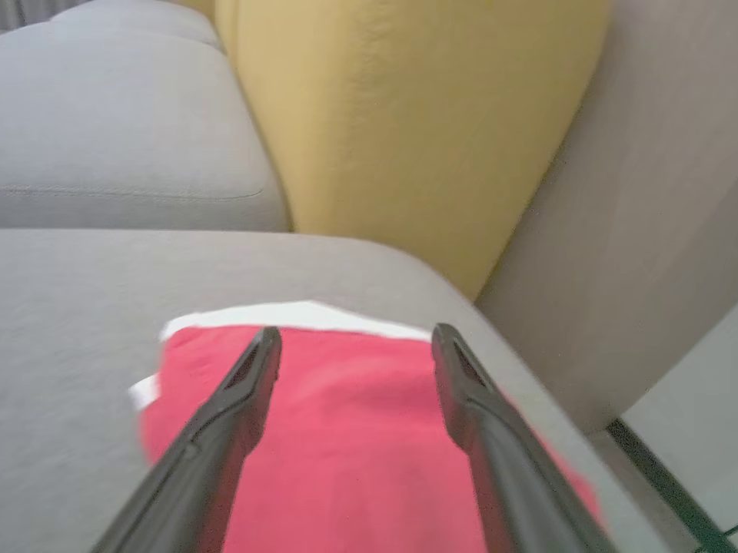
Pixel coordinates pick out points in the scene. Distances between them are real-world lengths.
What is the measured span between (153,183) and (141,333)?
287mm

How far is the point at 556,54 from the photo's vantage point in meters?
0.408

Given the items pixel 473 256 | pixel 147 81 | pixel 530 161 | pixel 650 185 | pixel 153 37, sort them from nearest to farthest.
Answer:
pixel 650 185 < pixel 530 161 < pixel 473 256 < pixel 147 81 < pixel 153 37

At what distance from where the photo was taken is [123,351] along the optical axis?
178mm

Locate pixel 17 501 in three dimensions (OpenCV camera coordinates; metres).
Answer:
(-0.122, 0.078, 0.115)

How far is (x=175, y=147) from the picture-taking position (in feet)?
1.535

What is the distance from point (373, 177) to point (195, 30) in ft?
4.658

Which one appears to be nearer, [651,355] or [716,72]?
[716,72]

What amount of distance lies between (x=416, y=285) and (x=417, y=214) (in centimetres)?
17.8

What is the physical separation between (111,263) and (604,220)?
1.672 ft

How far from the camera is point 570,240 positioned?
1.679 feet

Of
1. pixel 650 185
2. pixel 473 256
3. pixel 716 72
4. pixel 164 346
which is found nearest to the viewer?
pixel 164 346

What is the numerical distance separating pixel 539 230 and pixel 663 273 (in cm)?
16.6

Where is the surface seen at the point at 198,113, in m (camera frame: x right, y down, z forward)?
(-0.261, -0.249, 0.584)

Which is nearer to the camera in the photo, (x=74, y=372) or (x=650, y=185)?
(x=74, y=372)

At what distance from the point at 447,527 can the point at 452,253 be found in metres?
0.409

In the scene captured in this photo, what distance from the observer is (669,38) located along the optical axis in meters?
0.402

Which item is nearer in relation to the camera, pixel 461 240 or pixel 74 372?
pixel 74 372

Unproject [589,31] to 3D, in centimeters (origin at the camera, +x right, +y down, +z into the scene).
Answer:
(22.4, -25.0, 40.8)

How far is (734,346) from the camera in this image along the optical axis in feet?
1.907

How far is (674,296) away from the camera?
0.452 m

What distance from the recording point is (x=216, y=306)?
224 mm

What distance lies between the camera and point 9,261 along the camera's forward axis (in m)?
0.216
